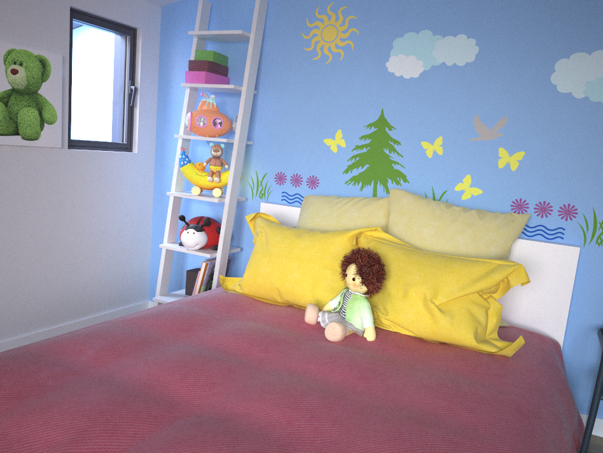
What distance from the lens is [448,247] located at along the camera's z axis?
2290mm

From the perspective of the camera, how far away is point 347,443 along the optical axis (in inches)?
49.6

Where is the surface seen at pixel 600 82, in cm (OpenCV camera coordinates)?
(122, -58, 234)

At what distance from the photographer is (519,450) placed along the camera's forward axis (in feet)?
4.51

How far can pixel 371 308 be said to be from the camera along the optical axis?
212 centimetres

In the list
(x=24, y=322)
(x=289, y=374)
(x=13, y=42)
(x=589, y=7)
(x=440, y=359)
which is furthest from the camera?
(x=24, y=322)

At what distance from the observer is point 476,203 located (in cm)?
260

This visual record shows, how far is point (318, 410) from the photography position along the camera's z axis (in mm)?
1386

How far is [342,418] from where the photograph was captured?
137 centimetres

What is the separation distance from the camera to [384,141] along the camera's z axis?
277cm

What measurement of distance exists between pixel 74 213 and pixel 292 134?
122 centimetres

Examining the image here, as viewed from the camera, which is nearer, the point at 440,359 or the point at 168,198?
the point at 440,359

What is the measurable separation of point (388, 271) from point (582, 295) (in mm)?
949

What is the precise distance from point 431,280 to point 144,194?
2021 mm

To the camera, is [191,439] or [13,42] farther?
[13,42]

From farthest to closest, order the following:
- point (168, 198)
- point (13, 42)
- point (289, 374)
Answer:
point (168, 198) > point (13, 42) > point (289, 374)

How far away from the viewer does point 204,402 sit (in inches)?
55.3

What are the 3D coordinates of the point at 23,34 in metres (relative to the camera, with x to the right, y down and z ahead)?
(-1.26, -0.86, 2.57)

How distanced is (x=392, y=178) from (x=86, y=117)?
1649 mm

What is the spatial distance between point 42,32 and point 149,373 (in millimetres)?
1903

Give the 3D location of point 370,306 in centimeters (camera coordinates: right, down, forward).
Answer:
(25, 29, 200)

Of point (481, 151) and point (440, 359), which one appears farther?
point (481, 151)

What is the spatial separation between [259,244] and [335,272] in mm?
380
